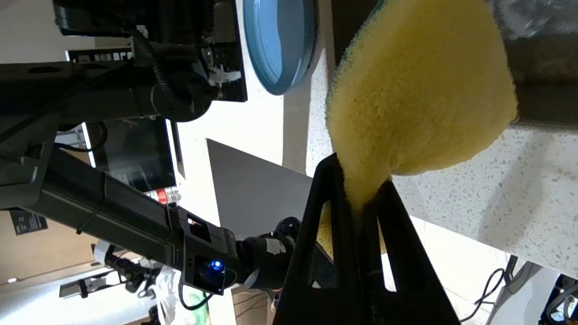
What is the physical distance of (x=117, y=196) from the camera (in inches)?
19.22

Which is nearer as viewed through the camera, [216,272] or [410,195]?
[410,195]

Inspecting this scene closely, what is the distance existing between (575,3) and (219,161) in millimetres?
983

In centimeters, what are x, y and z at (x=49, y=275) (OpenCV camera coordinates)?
(-172.6, 81.9, 293.4)

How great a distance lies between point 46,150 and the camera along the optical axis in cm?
41.5

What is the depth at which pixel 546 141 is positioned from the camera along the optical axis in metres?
0.26

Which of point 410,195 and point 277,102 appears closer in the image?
point 410,195

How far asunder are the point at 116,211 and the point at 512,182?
0.42 metres

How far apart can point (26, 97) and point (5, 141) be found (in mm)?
47

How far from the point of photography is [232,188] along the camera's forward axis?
1.28 metres

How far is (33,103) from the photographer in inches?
15.73

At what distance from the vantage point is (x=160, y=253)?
20.79 inches

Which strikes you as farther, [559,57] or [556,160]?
[559,57]

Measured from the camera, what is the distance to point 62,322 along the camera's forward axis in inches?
109.38

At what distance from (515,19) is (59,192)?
0.57 meters

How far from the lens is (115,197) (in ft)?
1.58

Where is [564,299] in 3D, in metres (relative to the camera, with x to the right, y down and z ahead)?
(0.637, 0.317, 0.860)

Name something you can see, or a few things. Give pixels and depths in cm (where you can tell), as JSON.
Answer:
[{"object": "sponge", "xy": [419, 78]}, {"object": "pale blue-grey plate", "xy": [280, 22], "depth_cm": 56.7}]
